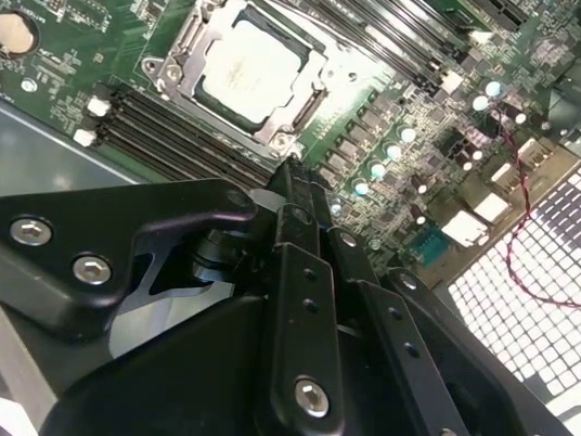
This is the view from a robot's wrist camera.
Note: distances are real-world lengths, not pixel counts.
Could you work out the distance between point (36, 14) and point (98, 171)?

roughly 86mm

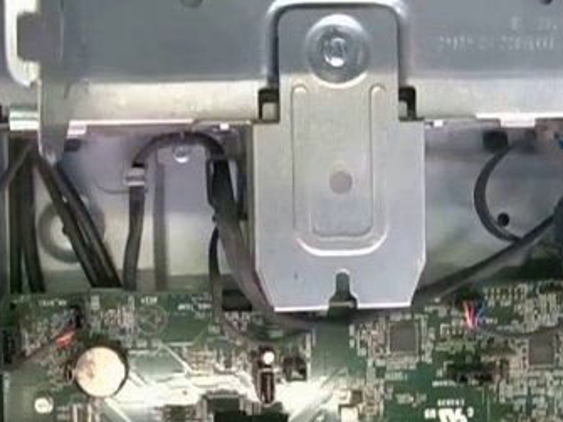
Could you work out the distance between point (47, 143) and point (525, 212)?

roughly 228mm

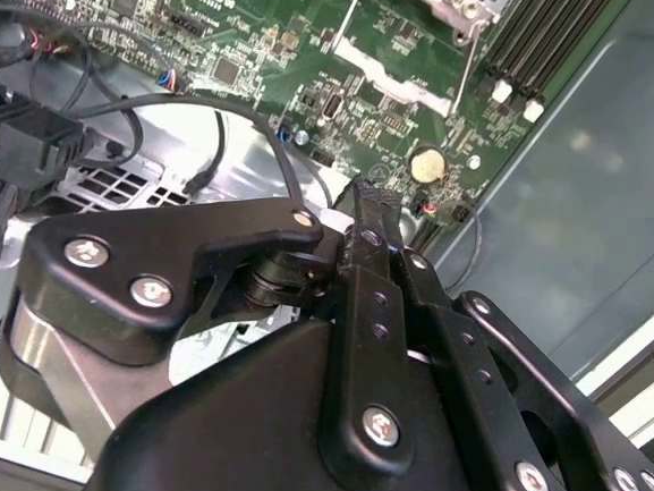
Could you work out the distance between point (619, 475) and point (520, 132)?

roughly 207mm

